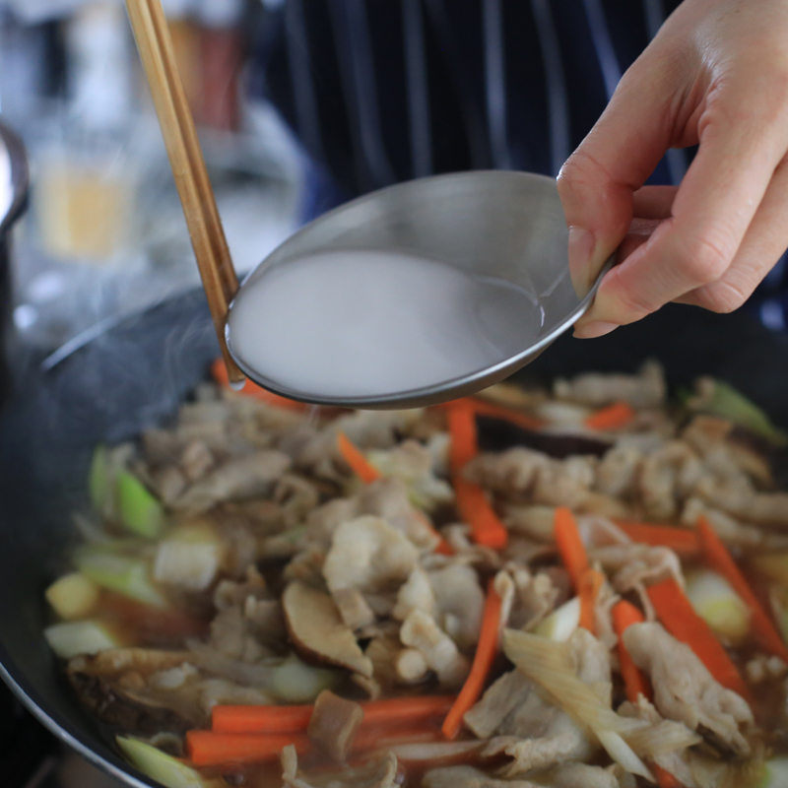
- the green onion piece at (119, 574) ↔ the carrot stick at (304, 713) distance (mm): 74
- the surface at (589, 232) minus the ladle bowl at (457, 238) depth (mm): -51
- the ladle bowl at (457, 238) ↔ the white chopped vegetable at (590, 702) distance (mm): 127
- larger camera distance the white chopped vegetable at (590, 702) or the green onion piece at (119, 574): green onion piece
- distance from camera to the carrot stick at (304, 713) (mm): 289
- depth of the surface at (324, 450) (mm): 370
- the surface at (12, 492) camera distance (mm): 329
